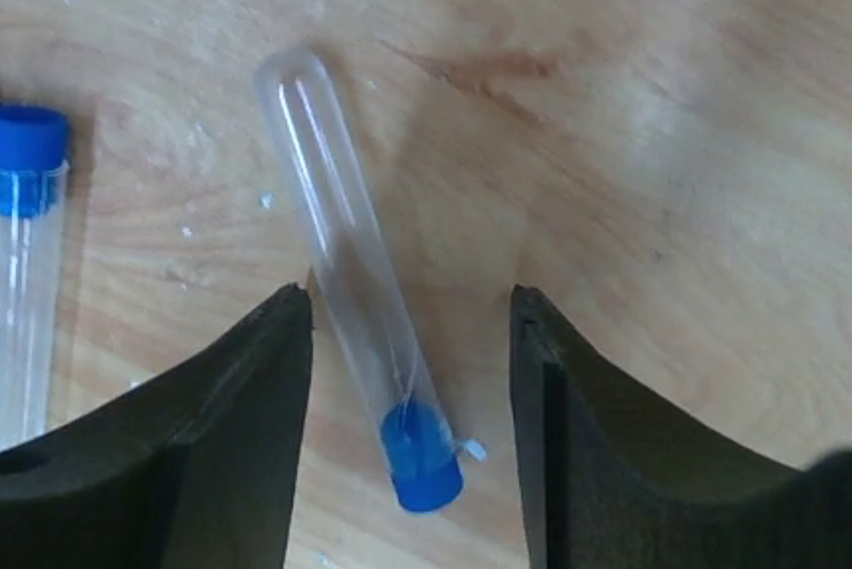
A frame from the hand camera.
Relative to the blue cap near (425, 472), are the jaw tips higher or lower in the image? Higher.
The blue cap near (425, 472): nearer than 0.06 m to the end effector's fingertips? Yes.
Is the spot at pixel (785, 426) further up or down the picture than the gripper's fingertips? Down.
